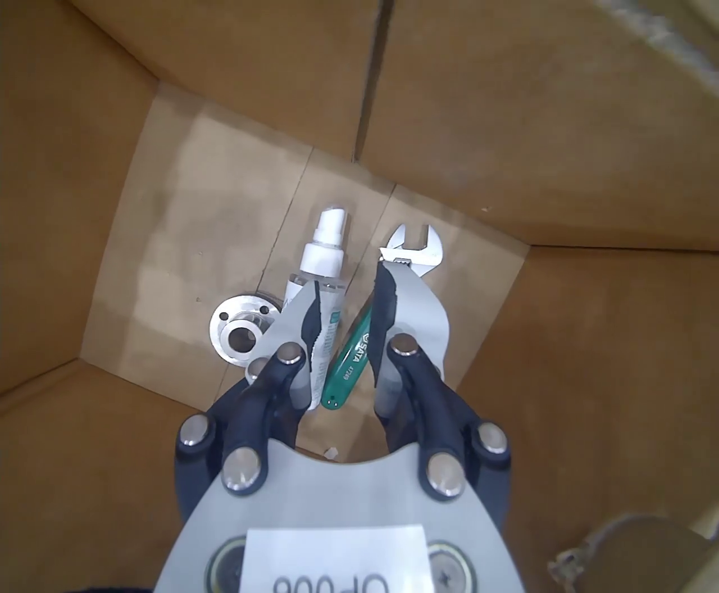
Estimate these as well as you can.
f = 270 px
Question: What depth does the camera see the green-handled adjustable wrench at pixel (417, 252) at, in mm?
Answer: Roughly 187 millimetres

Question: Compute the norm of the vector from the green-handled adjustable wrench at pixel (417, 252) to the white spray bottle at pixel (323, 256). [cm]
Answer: Roughly 6.5 centimetres

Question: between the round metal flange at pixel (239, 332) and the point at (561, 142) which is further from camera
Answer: The round metal flange at pixel (239, 332)

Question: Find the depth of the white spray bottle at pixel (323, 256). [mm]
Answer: Roughly 176 millimetres

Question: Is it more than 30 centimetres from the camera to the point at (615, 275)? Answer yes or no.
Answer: No

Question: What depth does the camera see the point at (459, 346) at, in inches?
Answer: Roughly 8.1 inches

